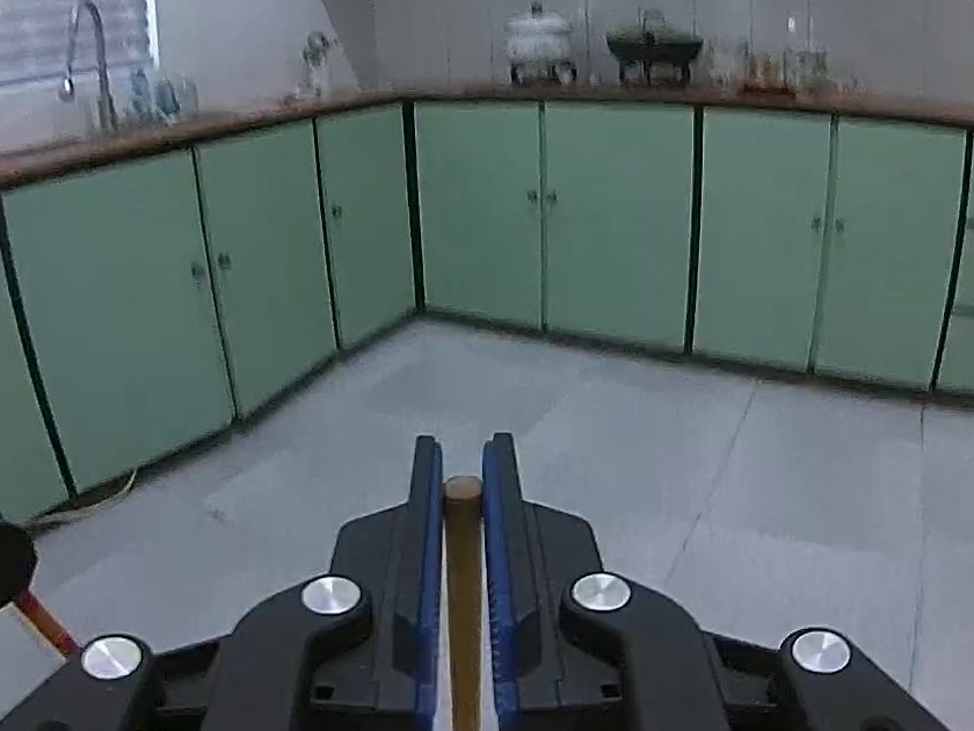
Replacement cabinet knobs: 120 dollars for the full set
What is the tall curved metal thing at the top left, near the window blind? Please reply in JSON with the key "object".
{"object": "faucet"}
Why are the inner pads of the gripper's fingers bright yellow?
They're blue, not yellow.
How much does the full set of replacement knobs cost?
120 dollars
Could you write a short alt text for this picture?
A robot gripper holds a wooden rod in a room lined with low cupboards and a long countertop.
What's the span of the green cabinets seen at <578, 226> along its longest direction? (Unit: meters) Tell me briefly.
Best guess, 0.69 metres.
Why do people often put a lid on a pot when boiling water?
A lid traps heat and steam, so the water boils faster and uses less energy.
